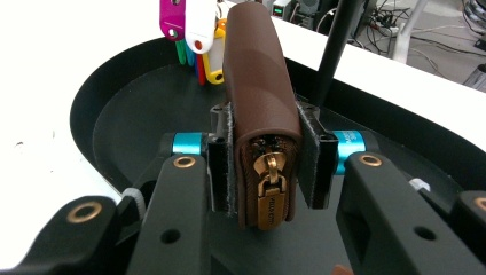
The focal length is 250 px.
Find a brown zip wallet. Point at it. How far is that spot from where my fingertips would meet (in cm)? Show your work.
Where the fingertips would meet: pixel (262, 151), depth ~ 11.2 cm
Brown zip wallet: pixel (267, 135), depth ~ 9.5 cm
Forward = object depth - fingertip depth = 9.5 - 11.2 = -1.7 cm
Right of the fingertips ~ 0.1 cm
Down from the fingertips ~ -0.7 cm
Total distance = sqrt(forward**2 + right**2 + down**2) = sqrt((-1.7)**2 + 0.1**2 + (-0.7)**2) = 1.8 cm
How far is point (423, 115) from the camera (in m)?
0.224
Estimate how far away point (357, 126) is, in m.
0.192
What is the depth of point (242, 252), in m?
0.136
